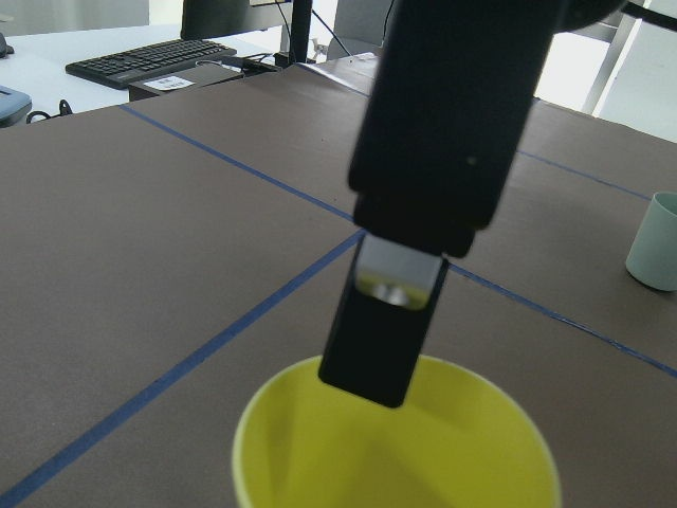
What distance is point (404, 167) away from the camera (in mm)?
97

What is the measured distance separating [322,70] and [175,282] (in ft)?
2.321

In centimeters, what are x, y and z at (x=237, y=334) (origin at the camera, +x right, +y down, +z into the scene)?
(-7.5, 5.8, 36.3)

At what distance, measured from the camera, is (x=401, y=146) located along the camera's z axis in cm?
9.6

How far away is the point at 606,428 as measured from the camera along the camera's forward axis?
1.161 feet

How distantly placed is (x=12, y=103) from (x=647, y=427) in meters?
0.912

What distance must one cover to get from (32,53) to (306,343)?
1.041m

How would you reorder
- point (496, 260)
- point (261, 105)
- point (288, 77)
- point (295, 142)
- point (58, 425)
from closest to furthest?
1. point (58, 425)
2. point (496, 260)
3. point (295, 142)
4. point (261, 105)
5. point (288, 77)

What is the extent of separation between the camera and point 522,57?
8.9cm

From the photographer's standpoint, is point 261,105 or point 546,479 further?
point 261,105

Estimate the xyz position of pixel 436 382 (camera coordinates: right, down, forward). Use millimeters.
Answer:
(32, 41, 159)

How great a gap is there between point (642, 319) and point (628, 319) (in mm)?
16

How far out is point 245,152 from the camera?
2.020ft

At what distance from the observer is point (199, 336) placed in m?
0.357

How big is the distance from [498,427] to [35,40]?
1.322 metres

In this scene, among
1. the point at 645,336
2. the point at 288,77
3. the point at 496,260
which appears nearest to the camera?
the point at 645,336

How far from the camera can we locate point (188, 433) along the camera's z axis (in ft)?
0.960

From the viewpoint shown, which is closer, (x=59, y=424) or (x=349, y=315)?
(x=349, y=315)

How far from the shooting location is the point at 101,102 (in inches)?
34.85

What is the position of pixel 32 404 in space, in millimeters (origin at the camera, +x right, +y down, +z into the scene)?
(-181, 88, 289)

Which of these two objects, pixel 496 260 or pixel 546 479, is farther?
pixel 496 260

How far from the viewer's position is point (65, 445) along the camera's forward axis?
0.273 meters

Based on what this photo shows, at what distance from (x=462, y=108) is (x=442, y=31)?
1.4cm
